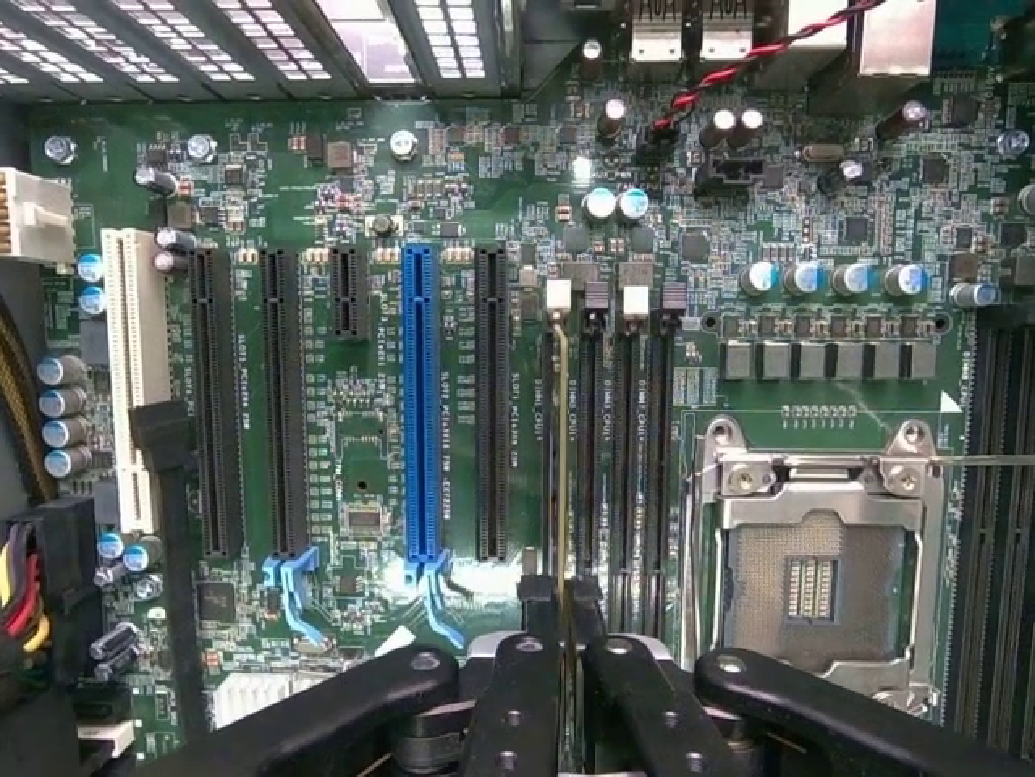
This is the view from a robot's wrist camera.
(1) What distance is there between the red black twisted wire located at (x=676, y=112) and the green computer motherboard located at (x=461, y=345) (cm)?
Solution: 8.5 centimetres
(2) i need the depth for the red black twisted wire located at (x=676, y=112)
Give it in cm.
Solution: 15.8 centimetres
